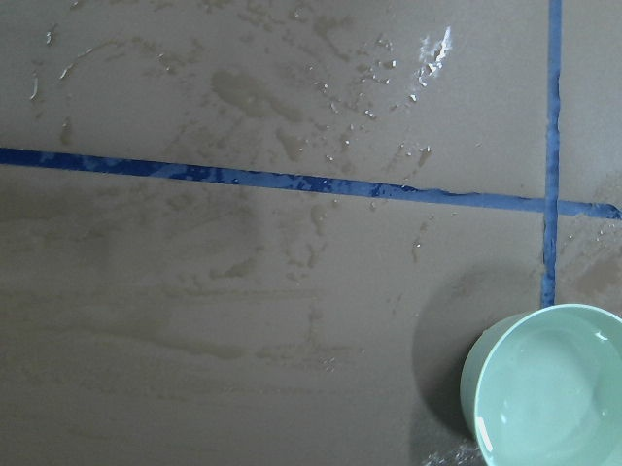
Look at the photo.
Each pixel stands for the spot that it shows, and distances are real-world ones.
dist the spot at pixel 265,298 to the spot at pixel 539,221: 19.6 centimeters
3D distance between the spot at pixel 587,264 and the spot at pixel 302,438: 22.8 centimeters
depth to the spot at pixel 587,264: 31.6 centimeters
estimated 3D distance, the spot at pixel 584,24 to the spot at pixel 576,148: 9.2 centimeters
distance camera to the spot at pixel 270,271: 28.9 centimeters
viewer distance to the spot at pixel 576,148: 32.0 centimeters
